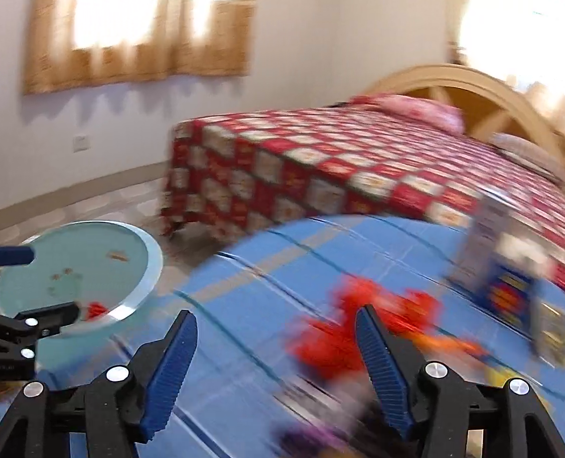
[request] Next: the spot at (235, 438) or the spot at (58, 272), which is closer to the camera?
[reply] The spot at (235, 438)
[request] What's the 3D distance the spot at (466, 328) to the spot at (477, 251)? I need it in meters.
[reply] 0.102m
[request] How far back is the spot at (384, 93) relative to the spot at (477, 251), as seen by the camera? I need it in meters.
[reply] 1.822m
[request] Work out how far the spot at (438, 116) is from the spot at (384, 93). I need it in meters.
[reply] 0.523m
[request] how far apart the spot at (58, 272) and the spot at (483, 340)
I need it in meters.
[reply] 0.569m
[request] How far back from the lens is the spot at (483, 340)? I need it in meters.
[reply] 0.270m
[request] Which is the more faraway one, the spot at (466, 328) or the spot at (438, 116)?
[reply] The spot at (438, 116)
